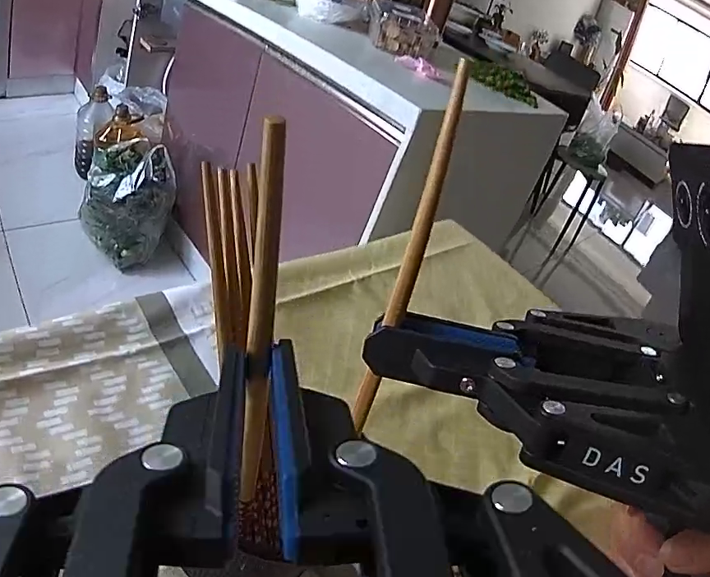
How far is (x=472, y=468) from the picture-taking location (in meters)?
0.370

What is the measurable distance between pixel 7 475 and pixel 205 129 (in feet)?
3.708

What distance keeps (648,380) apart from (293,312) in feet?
0.996

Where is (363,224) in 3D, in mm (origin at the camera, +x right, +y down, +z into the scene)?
(16, -109, 869)

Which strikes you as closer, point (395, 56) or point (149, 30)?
point (395, 56)

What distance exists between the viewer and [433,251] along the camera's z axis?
1.896 ft

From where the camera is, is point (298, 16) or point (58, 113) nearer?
point (298, 16)

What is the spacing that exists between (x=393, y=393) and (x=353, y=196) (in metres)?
0.531

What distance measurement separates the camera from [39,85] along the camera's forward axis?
1.903 meters

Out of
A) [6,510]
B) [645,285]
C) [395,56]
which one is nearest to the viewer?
[6,510]

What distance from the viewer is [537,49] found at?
5.088 metres

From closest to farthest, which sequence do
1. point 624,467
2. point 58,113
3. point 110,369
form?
point 624,467 < point 110,369 < point 58,113

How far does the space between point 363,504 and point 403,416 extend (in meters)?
0.317

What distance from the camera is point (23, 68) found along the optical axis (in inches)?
70.60

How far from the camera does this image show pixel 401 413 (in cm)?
38.7

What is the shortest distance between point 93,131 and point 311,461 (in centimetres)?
173.8

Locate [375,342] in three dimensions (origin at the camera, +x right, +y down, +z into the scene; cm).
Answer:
(0.7, 1.9, 17.6)

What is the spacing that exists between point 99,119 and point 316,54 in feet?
3.425

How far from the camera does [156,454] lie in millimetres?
79

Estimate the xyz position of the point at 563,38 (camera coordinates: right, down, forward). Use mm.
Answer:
(2805, -3014, 5504)

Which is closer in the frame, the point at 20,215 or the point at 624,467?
the point at 624,467

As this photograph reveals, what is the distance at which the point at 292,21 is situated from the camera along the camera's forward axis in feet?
3.096

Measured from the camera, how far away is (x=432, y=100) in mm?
784
